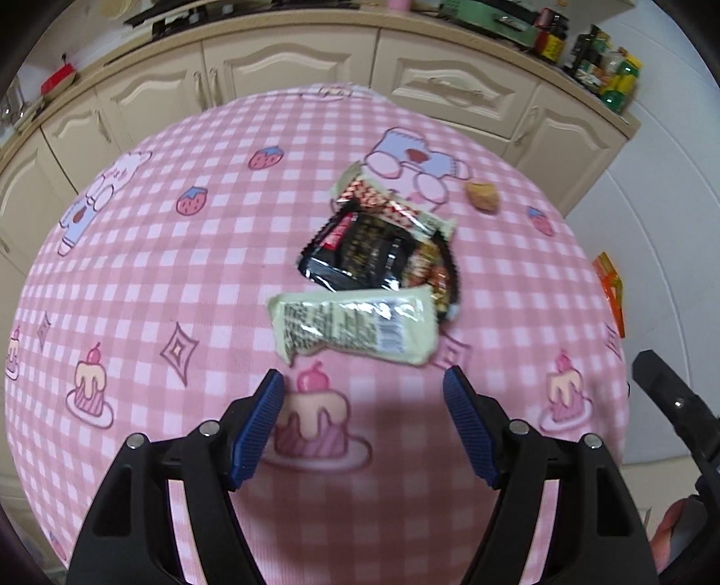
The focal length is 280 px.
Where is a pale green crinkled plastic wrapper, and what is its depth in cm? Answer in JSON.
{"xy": [355, 326], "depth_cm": 12.7}
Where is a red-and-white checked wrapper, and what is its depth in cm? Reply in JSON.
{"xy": [382, 203], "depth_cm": 16.1}
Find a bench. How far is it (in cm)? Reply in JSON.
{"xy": [148, 252], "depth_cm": 14.3}
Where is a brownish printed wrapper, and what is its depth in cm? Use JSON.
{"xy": [434, 270], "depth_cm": 13.5}
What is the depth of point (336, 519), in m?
0.098
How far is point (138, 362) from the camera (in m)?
0.114
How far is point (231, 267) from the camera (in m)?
0.146
